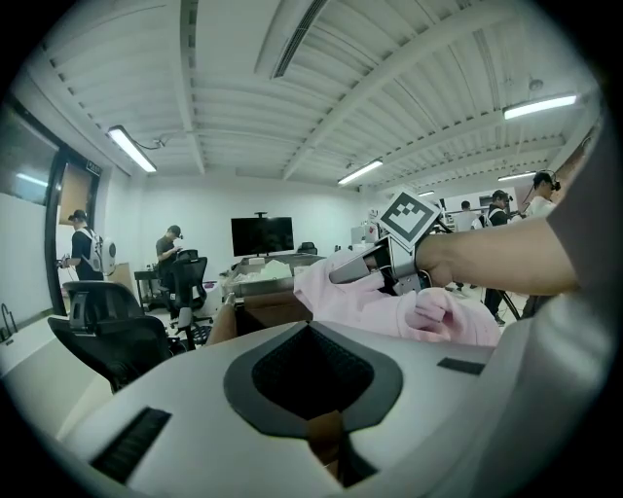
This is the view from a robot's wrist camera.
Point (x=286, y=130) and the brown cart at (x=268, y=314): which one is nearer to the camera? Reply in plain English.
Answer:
The brown cart at (x=268, y=314), it seems.
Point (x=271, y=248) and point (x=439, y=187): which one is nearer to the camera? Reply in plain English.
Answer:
Point (x=271, y=248), it seems.
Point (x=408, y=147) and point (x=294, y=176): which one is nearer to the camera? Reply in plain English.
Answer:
Point (x=408, y=147), it seems.
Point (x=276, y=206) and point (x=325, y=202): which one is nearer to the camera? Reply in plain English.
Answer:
Point (x=276, y=206), it seems.
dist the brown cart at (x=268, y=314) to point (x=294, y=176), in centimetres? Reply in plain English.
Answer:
They're about 368 centimeters apart.
